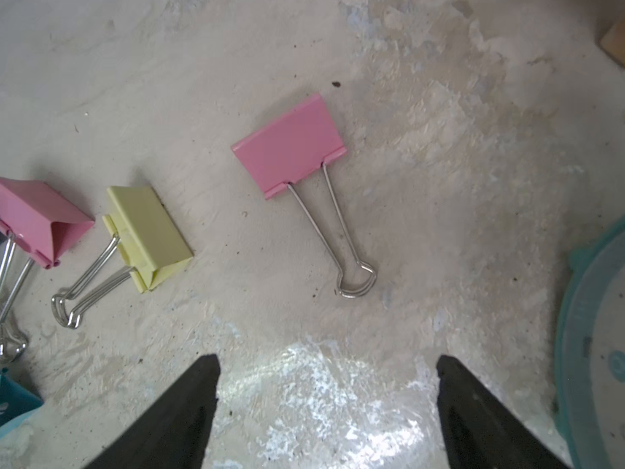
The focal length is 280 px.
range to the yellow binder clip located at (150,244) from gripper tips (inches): 4.6
